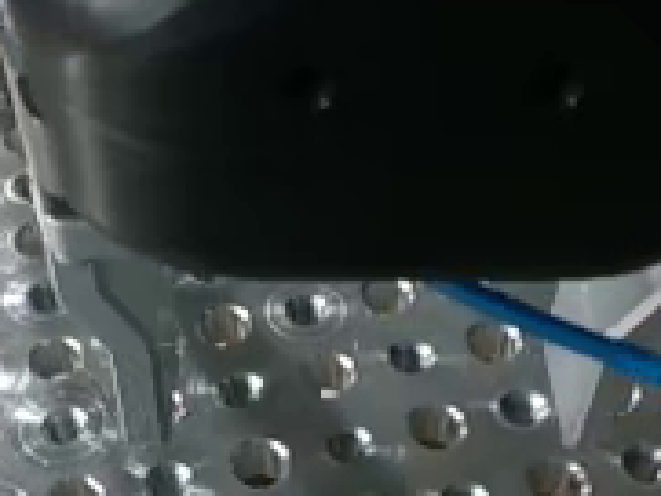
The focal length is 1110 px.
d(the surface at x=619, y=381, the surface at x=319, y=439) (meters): 0.046
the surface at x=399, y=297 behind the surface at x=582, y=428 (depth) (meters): 0.027
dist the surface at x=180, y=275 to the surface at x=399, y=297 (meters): 0.038
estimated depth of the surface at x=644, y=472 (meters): 0.169
